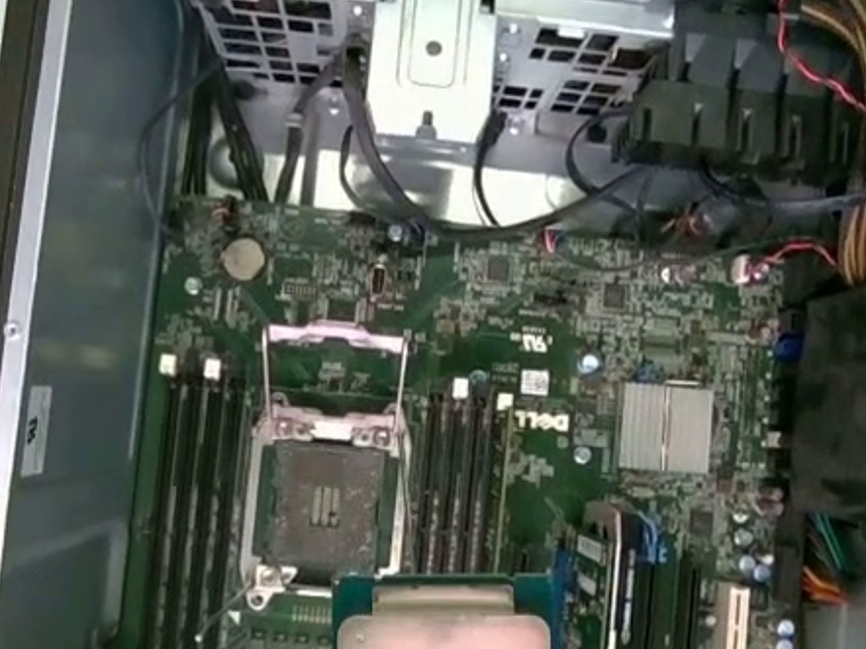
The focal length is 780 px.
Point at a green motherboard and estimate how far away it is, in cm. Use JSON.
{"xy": [375, 400], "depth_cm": 37.5}
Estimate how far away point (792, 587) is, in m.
0.359
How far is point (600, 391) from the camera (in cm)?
37.9
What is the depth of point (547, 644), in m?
0.153
